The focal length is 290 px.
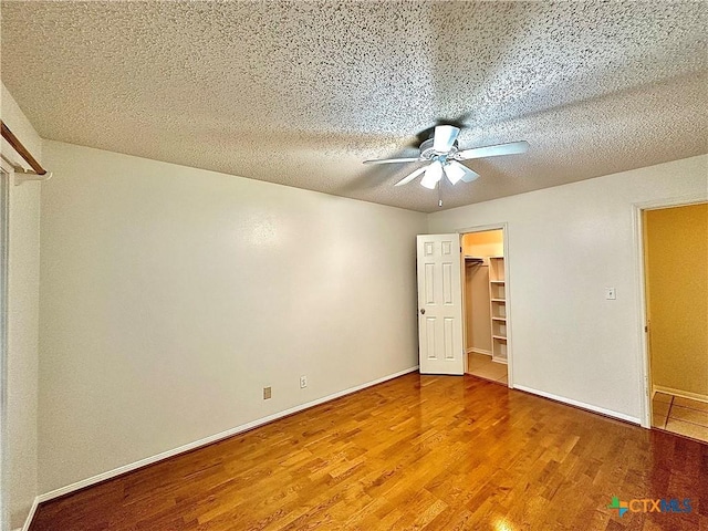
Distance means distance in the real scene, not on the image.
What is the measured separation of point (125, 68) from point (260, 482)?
8.28ft

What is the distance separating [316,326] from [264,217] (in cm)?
131

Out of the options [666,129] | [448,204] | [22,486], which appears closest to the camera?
[22,486]

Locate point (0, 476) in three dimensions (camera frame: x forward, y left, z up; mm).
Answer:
(1370, 1653, -986)

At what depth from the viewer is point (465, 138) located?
6.82ft

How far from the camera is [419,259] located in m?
4.27

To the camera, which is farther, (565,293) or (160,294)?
(565,293)

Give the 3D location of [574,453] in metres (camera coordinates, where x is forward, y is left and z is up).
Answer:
(2.29, -1.73, -1.47)

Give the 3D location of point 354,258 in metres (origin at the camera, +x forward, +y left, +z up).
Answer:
(3.68, -0.01, 0.09)

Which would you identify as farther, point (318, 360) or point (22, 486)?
point (318, 360)

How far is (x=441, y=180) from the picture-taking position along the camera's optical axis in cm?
305

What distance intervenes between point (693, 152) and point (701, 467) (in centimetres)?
237

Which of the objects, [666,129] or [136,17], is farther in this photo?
[666,129]

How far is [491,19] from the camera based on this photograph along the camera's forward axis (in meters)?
1.09

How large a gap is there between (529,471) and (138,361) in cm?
297

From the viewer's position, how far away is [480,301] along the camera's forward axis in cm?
526

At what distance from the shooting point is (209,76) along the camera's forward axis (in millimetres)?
1379

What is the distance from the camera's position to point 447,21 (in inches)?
42.9

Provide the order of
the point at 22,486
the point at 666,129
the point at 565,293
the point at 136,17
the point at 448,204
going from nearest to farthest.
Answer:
the point at 136,17 → the point at 22,486 → the point at 666,129 → the point at 565,293 → the point at 448,204

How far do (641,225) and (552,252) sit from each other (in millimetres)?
752

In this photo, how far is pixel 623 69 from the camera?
136 cm

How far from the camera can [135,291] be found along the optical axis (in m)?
2.22

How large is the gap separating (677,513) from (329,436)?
90.2 inches
